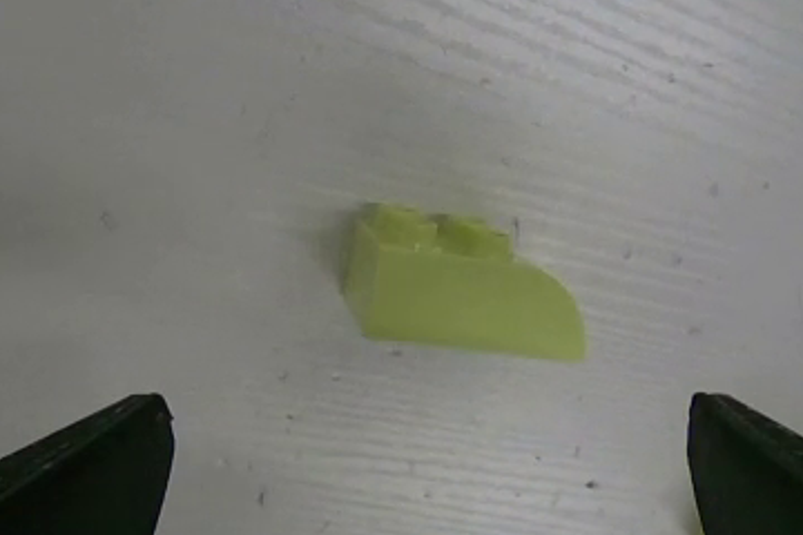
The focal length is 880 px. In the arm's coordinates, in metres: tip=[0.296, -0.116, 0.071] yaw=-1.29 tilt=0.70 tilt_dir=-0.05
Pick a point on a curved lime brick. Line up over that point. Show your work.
Curved lime brick: at (442, 281)
Where the gripper would land: (367, 332)
Offset right in the picture ≈ 0.010 m
Offset up in the picture ≈ 0.017 m
Picture right, in the arm's axes = (cos(yaw), sin(yaw)) = (cos(-1.29), sin(-1.29)) = (0.277, -0.961)
Picture up, in the arm's axes = (-sin(yaw), cos(yaw)) = (0.961, 0.277)
Move = offset right · picture right + offset up · picture up = 0.010 · (0.277, -0.961) + 0.017 · (0.961, 0.277) = (0.019, -0.005) m
Goal = tip + move = (0.296, -0.116) + (0.019, -0.005) = (0.315, -0.121) m
Length of the move = √(0.019² + (-0.005)²) = 0.01965 m
Already lined up (within 0.02 m)? 0.01965 < 0.02, so yes
